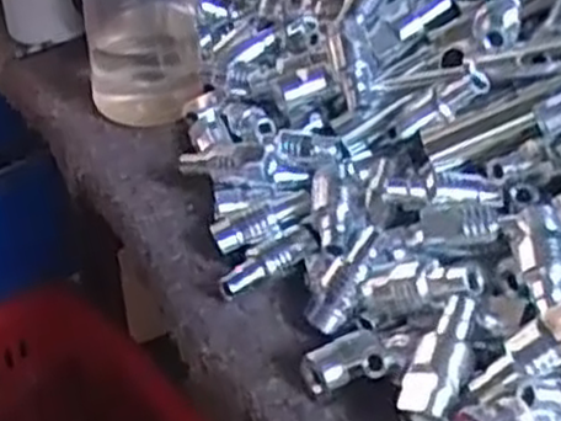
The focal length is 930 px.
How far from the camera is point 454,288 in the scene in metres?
0.39

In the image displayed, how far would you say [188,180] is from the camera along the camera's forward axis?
1.724 ft

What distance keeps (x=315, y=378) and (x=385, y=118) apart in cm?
15.4

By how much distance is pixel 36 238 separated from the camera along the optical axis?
90.4 cm

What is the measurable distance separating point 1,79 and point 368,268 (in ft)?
1.25

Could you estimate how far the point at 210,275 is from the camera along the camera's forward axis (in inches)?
18.61

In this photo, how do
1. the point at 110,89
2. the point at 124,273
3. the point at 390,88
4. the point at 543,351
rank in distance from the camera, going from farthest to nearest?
the point at 124,273 > the point at 110,89 > the point at 390,88 > the point at 543,351

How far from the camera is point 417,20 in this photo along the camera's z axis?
0.52m

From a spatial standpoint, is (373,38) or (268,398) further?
(373,38)

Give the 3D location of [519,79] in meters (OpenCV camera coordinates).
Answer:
(0.112, -0.062, 0.453)

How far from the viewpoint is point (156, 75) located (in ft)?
1.96

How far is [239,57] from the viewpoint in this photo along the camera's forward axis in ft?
1.88

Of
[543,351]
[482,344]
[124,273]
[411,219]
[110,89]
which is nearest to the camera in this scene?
[543,351]

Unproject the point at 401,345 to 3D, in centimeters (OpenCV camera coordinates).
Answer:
(4.8, 5.4, 39.5)

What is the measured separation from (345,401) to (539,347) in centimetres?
8.6

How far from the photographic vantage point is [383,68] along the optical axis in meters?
0.52

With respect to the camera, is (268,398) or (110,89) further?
(110,89)

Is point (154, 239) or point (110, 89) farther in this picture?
point (110, 89)

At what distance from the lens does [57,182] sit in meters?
0.86

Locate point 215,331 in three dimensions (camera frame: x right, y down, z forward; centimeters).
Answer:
(-3.2, 5.8, 45.5)

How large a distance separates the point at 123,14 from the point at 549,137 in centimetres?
29.0

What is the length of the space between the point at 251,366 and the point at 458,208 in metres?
0.12

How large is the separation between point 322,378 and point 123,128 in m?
0.24
